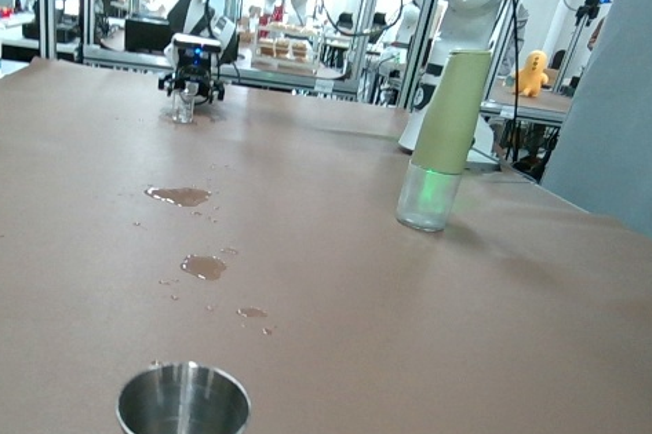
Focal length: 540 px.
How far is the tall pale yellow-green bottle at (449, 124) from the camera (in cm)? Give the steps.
True size: about 23.2 cm
Opposite edges: (417, 227), (472, 51)
Size in the image = sqrt((472 - 417)^2 + (227 - 51)^2) = 184 px
Depth = focal length * true size / size in the image = 540 * 23.2 / 184 = 68.1 cm
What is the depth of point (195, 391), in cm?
20.8
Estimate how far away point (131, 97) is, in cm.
132.4
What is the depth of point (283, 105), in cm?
153.8
